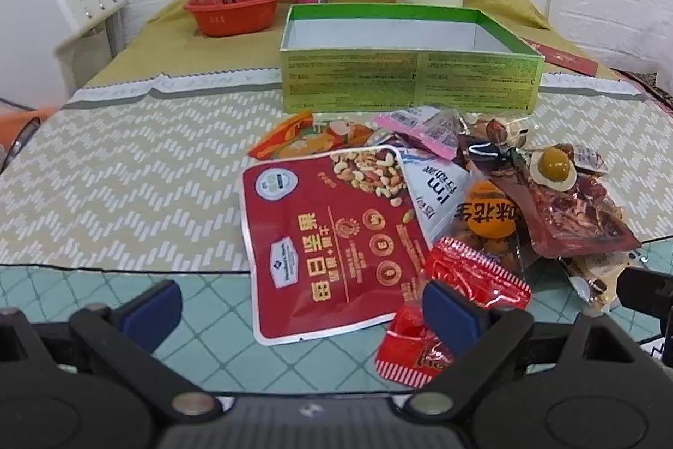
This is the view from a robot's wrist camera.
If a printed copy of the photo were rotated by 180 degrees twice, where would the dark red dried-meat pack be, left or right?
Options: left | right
right

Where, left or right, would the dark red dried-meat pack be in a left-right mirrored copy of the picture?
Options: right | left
left

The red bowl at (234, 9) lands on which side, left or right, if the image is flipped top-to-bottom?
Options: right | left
left

